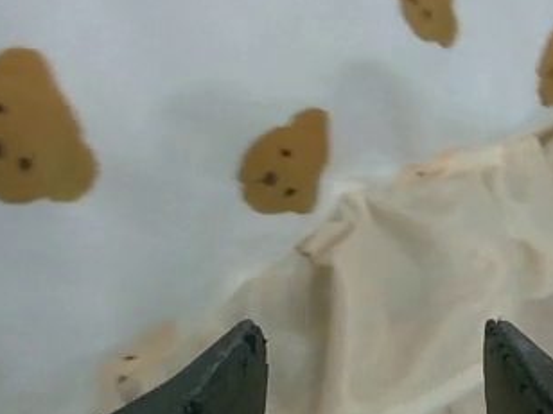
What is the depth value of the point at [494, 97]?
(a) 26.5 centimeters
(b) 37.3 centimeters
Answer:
(a)
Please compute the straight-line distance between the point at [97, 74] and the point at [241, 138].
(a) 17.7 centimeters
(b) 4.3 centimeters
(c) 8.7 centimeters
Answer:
(b)
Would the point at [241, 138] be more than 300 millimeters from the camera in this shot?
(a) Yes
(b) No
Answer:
(b)
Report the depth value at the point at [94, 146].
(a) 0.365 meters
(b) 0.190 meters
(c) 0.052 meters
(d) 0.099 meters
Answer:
(b)
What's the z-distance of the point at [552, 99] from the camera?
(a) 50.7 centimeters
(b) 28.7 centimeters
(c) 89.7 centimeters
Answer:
(b)
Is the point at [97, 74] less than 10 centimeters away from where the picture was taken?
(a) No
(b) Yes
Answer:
(a)
